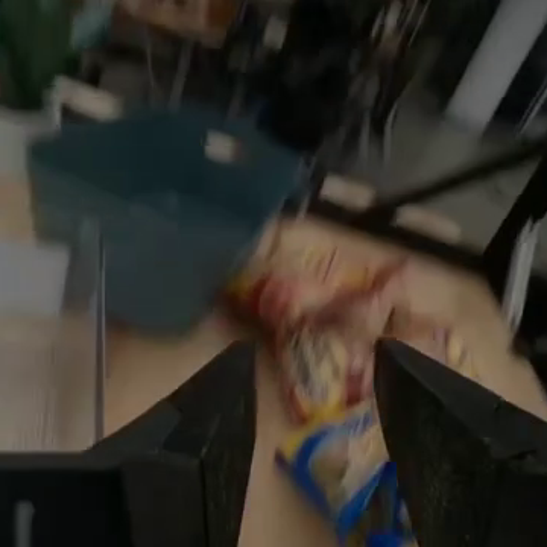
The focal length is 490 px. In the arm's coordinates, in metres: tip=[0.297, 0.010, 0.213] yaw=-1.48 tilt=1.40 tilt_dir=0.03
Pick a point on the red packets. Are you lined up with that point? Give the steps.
Red packets: at (319, 322)
Where the gripper would land if lowered straight down: below the picture
Offset right in the picture ~ 0.083 m
Offset up in the picture ~ 0.268 m
Picture right, in the arm's axes = (cos(yaw), sin(yaw)) = (cos(-1.48), sin(-1.48)) = (0.091, -0.996)
Picture up, in the arm's axes = (-sin(yaw), cos(yaw)) = (0.996, 0.091)
Move = offset right * picture right + offset up * picture up = 0.083 * (0.091, -0.996) + 0.268 * (0.996, 0.091) = (0.274, -0.058) m
New position = tip + move = (0.297, 0.010) + (0.274, -0.058) = (0.571, -0.048) m
Distance to move = sqrt(0.274**2 + (-0.058)**2) = 0.280 m
Lined up (within 0.02 m)? 0.280 >= 0.02, so no
